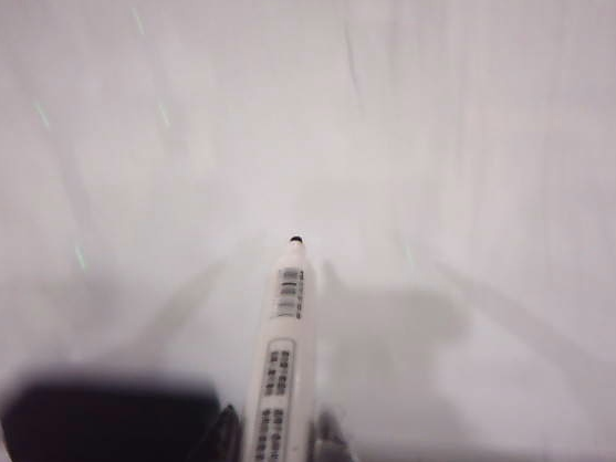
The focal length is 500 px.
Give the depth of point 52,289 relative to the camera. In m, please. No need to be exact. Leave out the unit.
0.29
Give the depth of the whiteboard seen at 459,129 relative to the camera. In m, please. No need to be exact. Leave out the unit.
0.23
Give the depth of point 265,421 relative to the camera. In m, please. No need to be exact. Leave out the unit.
0.10
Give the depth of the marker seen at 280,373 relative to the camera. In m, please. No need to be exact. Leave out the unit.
0.11
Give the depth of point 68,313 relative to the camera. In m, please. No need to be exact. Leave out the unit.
0.30
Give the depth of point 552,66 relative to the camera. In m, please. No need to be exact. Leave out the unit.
0.21
